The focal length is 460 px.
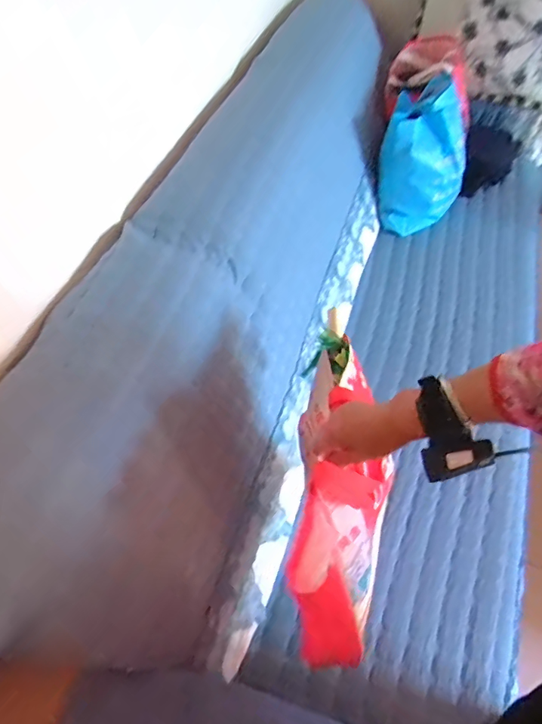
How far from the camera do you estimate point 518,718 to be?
631mm

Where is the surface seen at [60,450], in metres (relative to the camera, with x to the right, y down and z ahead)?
(-0.265, 0.111, 0.582)

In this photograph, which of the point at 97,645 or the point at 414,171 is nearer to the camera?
the point at 97,645

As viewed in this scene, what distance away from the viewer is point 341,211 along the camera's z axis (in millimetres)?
1001

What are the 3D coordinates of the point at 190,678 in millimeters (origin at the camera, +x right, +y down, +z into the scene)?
(-111, 435, 638)

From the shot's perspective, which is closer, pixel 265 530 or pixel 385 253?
pixel 265 530

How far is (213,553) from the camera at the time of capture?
2.388 ft

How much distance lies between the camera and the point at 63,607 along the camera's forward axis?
546 mm

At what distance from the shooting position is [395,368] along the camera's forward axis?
3.472 feet

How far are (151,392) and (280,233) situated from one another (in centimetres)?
40.8

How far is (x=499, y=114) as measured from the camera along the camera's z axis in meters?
0.95

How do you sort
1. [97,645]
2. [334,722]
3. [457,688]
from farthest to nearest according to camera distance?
[457,688]
[334,722]
[97,645]

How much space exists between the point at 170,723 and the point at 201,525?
247mm

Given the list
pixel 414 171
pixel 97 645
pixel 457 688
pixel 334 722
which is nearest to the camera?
pixel 97 645

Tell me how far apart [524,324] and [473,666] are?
2.137ft

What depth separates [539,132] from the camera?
92.4cm

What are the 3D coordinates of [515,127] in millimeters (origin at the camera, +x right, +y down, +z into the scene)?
(506, -485, 959)

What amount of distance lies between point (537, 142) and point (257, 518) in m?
0.93

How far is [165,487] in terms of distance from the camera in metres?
0.65

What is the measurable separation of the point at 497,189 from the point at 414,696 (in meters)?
1.04

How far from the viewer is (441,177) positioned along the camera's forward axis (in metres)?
0.97

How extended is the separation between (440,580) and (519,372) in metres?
0.57

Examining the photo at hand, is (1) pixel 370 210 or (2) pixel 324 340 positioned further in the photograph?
(1) pixel 370 210
